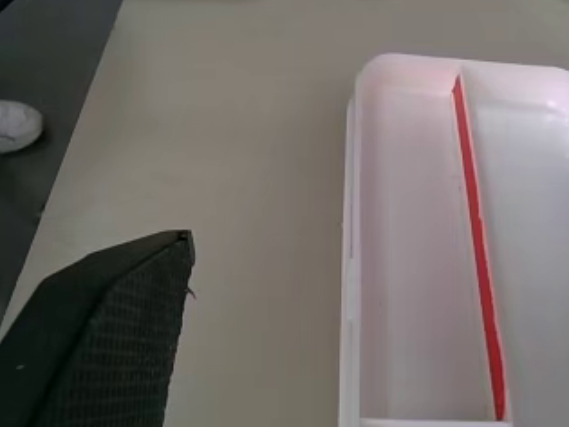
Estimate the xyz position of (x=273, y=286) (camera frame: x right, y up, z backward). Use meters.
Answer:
(-0.003, -0.021, -0.215)

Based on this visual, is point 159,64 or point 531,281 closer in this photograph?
point 531,281

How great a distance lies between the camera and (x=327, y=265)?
0.720 feet

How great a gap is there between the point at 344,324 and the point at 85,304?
125mm

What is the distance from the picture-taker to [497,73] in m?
0.247

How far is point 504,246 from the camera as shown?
216mm

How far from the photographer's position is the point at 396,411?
0.619 ft

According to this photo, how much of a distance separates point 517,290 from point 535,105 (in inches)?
3.14

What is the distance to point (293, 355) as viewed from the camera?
0.658ft

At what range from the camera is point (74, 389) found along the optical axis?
0.068 meters

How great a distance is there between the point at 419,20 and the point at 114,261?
9.60 inches

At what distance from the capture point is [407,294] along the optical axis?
0.209 metres

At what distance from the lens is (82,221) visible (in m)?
0.233

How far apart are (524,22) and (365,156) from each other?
0.116m

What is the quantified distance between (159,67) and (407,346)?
147mm

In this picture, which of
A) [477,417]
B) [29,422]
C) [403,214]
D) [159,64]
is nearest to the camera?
[29,422]

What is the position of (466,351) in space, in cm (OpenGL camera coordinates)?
(5.1, -3.8, -19.6)

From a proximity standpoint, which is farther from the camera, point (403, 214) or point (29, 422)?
point (403, 214)

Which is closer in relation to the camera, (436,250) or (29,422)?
(29,422)

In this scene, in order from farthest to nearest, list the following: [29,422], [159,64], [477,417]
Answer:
[159,64]
[477,417]
[29,422]

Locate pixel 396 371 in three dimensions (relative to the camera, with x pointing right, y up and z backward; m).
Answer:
(0.031, -0.043, -0.195)

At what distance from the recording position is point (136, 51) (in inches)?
11.21

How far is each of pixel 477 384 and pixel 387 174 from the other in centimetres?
7.8
